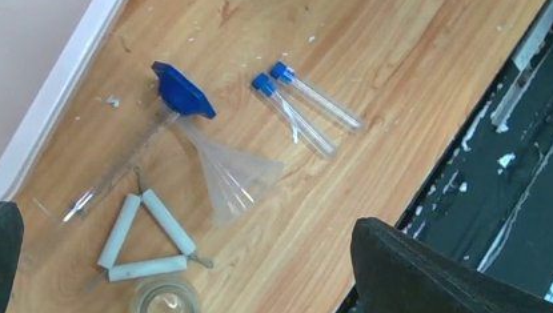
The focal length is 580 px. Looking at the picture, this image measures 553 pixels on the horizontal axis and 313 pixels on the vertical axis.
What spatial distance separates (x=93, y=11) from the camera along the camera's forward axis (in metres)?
0.279

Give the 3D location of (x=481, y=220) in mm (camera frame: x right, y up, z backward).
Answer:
(155, -49, -474)

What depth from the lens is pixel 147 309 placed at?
393 millimetres

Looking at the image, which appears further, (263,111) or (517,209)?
(517,209)

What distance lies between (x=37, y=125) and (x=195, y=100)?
0.476ft

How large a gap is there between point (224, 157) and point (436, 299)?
335 mm

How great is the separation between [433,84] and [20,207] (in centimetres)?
33.5

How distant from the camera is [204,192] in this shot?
42.3cm

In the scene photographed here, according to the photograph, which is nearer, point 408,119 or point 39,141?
point 39,141

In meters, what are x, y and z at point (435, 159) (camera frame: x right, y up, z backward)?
(0.122, -0.002, -0.476)

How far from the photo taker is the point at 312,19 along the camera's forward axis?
47.2 centimetres

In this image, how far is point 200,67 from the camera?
1.444ft

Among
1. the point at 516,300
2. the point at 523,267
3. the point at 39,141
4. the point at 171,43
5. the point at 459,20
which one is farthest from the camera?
the point at 459,20

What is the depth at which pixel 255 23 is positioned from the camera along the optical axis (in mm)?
459

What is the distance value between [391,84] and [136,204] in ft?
0.735

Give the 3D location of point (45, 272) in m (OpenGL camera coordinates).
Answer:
(-0.161, -0.081, -0.383)

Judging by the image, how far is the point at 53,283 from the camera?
1.258 feet

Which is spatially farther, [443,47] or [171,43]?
[443,47]

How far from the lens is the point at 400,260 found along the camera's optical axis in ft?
0.392

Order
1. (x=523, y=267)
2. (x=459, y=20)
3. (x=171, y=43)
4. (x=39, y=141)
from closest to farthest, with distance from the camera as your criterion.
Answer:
1. (x=39, y=141)
2. (x=171, y=43)
3. (x=523, y=267)
4. (x=459, y=20)

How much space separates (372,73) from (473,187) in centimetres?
11.8

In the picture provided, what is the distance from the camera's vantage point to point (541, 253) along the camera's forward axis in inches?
18.87

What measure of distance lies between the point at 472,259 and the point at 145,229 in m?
0.249
